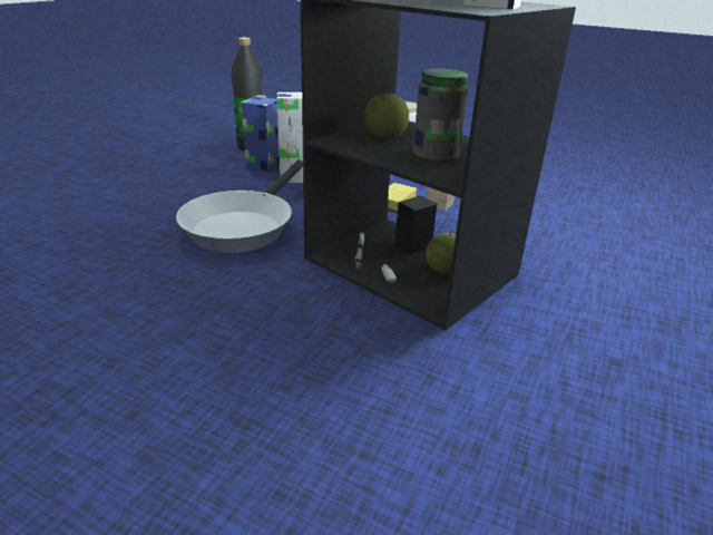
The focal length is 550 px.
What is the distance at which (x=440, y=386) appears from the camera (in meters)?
0.790

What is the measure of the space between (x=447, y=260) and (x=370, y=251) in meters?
0.179

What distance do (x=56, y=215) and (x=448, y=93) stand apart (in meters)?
0.914

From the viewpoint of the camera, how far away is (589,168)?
1.615 m

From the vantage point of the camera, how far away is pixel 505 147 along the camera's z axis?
822 mm

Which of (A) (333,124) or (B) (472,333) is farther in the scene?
(A) (333,124)

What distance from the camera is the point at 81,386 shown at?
765 mm

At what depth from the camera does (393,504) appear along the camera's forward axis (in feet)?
2.033

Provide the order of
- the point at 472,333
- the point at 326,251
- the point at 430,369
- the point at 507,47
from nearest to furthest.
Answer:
1. the point at 507,47
2. the point at 430,369
3. the point at 472,333
4. the point at 326,251

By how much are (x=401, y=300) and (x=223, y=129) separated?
1131mm

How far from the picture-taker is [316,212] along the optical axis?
1065 mm

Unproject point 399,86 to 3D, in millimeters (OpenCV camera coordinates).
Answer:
(195, -824, 2489)

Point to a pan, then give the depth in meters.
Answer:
(237,217), 1.239 meters

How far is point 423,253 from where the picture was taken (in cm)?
111.8

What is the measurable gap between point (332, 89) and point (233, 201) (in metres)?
0.411

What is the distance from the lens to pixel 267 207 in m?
1.254

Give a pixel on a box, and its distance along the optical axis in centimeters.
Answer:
[414,224], 107.9 centimeters

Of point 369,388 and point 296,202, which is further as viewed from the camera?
point 296,202

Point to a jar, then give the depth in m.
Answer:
(440, 115), 0.856 m

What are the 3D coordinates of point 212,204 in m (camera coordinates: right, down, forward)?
(-0.328, -0.143, 1.245)
